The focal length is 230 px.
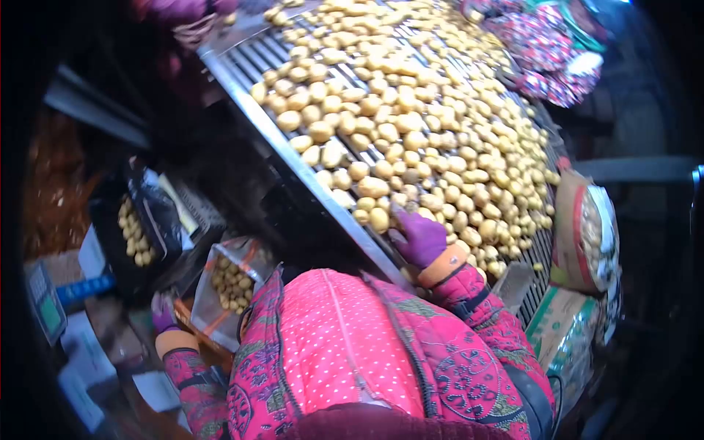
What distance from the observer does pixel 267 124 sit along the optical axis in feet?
1.237

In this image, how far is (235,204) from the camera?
1.100m

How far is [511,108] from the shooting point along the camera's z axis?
0.572 metres

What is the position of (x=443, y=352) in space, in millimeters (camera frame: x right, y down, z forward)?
(79, 128, 187)

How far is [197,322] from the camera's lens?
0.510 m

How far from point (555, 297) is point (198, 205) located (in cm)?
160.4

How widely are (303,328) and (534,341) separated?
828mm

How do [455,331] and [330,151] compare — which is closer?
[455,331]

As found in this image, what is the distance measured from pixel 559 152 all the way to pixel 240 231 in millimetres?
1703

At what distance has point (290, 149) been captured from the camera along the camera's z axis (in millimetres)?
393

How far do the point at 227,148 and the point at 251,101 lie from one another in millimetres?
894

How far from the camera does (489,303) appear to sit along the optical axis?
0.341 metres

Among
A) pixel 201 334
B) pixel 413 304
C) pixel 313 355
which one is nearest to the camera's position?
pixel 313 355

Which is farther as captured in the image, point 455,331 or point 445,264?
point 445,264

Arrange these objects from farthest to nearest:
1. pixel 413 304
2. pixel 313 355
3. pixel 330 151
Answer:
pixel 330 151 → pixel 413 304 → pixel 313 355

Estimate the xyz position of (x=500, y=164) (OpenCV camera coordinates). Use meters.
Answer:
(0.376, -0.160, 0.520)

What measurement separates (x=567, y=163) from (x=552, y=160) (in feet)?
0.295

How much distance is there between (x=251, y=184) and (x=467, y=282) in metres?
1.137

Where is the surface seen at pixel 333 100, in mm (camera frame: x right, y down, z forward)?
(-64, -264, 434)

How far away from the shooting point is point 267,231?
113.5 centimetres

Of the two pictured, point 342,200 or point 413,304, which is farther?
point 342,200

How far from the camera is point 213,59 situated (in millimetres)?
343

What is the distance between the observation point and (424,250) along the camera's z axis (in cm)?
39.7
